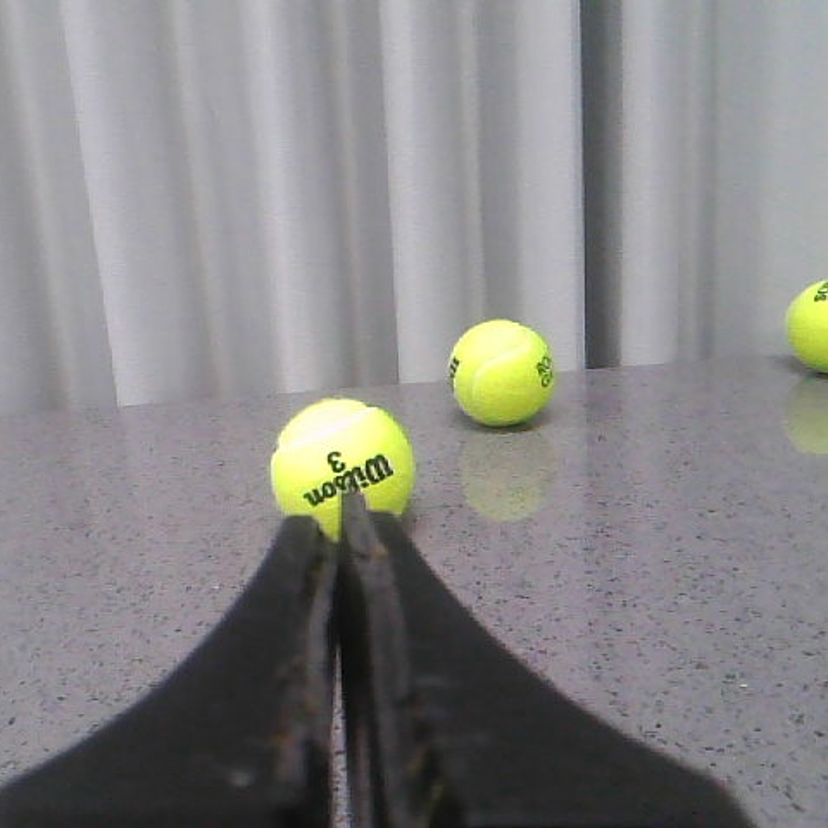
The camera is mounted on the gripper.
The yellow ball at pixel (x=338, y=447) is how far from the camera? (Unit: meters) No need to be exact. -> 0.37 meters
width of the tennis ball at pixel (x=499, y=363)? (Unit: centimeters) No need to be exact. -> 6 centimeters
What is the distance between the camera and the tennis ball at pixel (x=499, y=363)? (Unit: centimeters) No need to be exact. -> 52 centimeters
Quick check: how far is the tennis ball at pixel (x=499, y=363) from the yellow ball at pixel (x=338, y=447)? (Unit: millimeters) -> 177 millimeters
